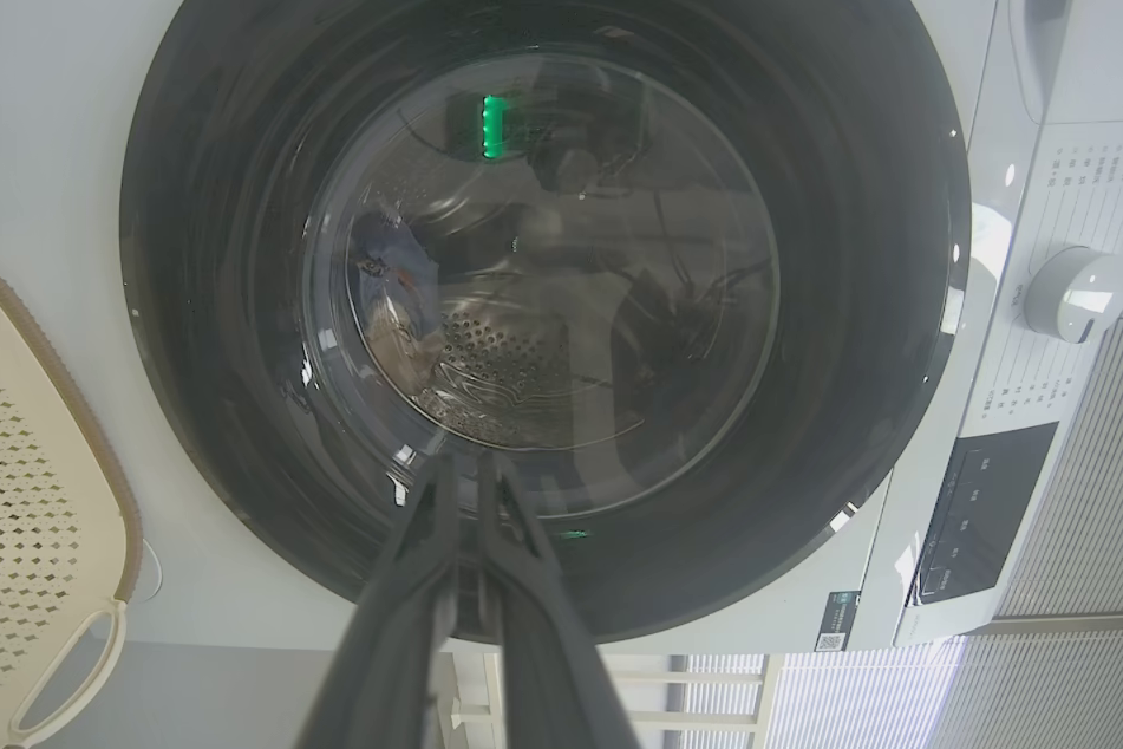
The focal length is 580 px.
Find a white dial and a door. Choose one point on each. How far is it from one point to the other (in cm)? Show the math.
White dial: pixel (1073, 293), depth ≈ 30.6 cm
Door: pixel (861, 190), depth ≈ 28.2 cm
Difference in the image plane ≈ 14.9 cm
Depth difference = 30.6 - 28.2 = 2.4 cm
Total distance = √(difference in the image plane² + depth difference²) = √(14.9² + 2.4²) = 15.1 cm
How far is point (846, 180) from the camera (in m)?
0.28
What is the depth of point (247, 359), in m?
0.35
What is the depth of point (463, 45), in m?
0.30
